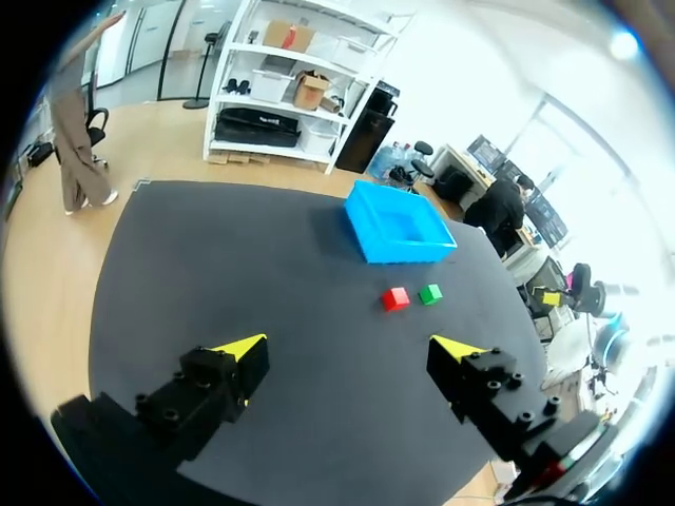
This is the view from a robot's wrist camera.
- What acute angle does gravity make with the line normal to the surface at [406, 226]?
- Roughly 2°.
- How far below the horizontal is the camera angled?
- Roughly 44°.
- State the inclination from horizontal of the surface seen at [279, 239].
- Roughly 0°.
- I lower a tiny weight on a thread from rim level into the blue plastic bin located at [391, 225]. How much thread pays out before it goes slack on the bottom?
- Roughly 7 centimetres.
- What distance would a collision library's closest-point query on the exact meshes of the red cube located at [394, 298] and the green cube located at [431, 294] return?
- Roughly 6 centimetres.
